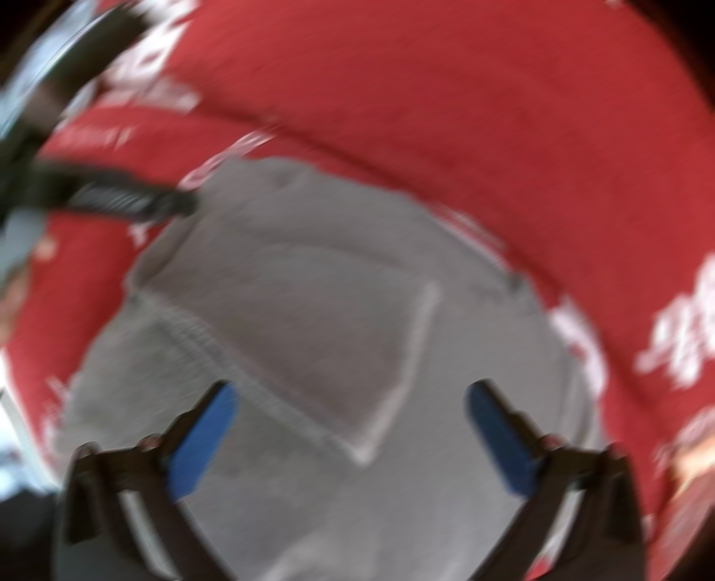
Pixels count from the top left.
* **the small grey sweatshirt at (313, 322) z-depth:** 0.182 metres
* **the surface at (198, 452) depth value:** 0.073 metres
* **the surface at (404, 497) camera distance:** 0.149 metres
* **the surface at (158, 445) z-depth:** 0.061 metres
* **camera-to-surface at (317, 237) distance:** 0.215 metres
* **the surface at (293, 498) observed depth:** 0.136 metres
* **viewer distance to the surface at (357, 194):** 0.241 metres
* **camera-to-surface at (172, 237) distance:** 0.186 metres
